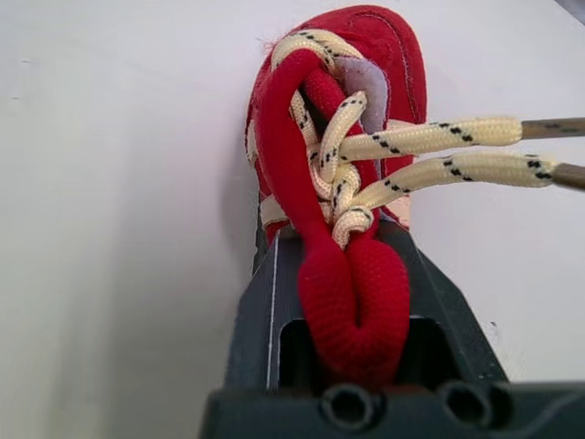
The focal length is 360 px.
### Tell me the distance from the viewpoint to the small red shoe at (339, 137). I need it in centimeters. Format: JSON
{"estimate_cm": 7.3}

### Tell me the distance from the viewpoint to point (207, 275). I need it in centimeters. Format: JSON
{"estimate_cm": 12.0}

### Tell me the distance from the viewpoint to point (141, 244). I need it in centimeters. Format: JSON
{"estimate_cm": 12.4}

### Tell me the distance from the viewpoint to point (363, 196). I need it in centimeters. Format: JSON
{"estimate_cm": 7.4}

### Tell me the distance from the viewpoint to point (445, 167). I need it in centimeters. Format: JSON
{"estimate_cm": 6.6}

